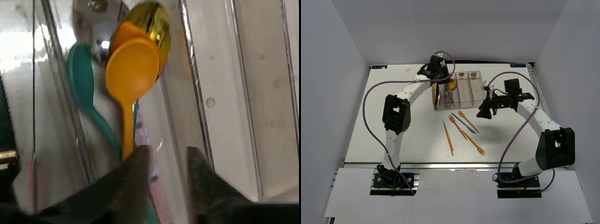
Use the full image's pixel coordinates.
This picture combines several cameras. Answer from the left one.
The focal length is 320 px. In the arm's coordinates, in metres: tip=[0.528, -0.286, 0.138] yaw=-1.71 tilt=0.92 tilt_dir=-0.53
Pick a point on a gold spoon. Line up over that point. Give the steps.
Gold spoon: at (150, 25)
Where the gripper would land: (113, 133)
Gap right in the picture ≈ 0.016 m
Gap up in the picture ≈ 0.073 m
Picture right, in the arm's axes = (cos(yaw), sin(yaw)) = (cos(-1.71), sin(-1.71)) = (-0.139, -0.990)
Picture up, in the arm's axes = (-sin(yaw), cos(yaw)) = (0.990, -0.139)
Move = gap right × picture right + gap up × picture up = 0.016 × (-0.139, -0.990) + 0.073 × (0.990, -0.139) = (0.070, -0.026) m
Target = tip + move = (0.528, -0.286) + (0.070, -0.026) = (0.598, -0.312) m
Length of the move = √(0.070² + (-0.026)²) = 0.075 m
Already lined up (within 0.02 m)? 0.075 ≥ 0.02, so no
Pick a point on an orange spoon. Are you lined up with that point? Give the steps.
Orange spoon: at (131, 77)
Where the gripper would land: (113, 133)
Gap right in the picture ≈ 0.009 m
Gap up in the picture ≈ 0.040 m
Picture right, in the arm's axes = (cos(yaw), sin(yaw)) = (cos(-1.71), sin(-1.71)) = (-0.139, -0.990)
Picture up, in the arm's axes = (-sin(yaw), cos(yaw)) = (0.990, -0.139)
Move = gap right × picture right + gap up × picture up = 0.009 × (-0.139, -0.990) + 0.040 × (0.990, -0.139) = (0.038, -0.014) m
Target = tip + move = (0.528, -0.286) + (0.038, -0.014) = (0.566, -0.300) m
Length of the move = √(0.038² + (-0.014)²) = 0.040 m
Lined up (within 0.02 m)? 0.040 ≥ 0.02, so no
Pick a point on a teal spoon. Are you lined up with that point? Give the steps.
Teal spoon: at (87, 94)
Where the gripper would land: (113, 133)
Gap right in the picture ≈ -0.019 m
Gap up in the picture ≈ 0.029 m
Picture right, in the arm's axes = (cos(yaw), sin(yaw)) = (cos(-1.71), sin(-1.71)) = (-0.139, -0.990)
Picture up, in the arm's axes = (-sin(yaw), cos(yaw)) = (0.990, -0.139)
Move = gap right × picture right + gap up × picture up = -0.019 × (-0.139, -0.990) + 0.029 × (0.990, -0.139) = (0.031, 0.015) m
Target = tip + move = (0.528, -0.286) + (0.031, 0.015) = (0.559, -0.271) m
Length of the move = √(0.031² + 0.015²) = 0.034 m
Lined up (within 0.02 m)? 0.034 ≥ 0.02, so no
